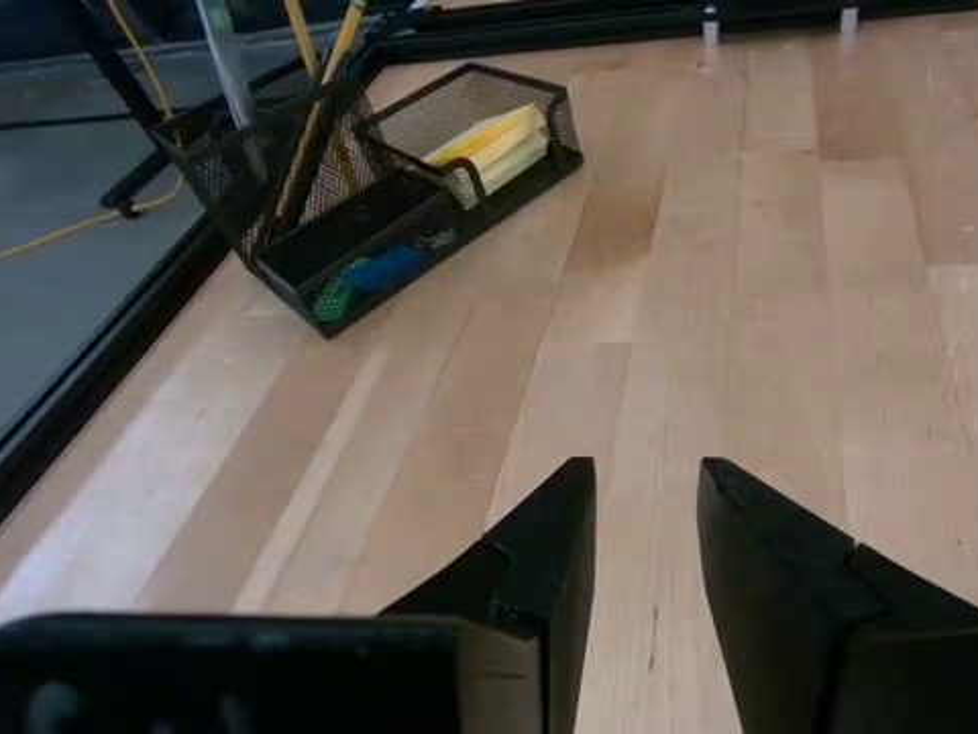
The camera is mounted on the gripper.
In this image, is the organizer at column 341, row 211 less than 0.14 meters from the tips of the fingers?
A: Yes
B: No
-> B
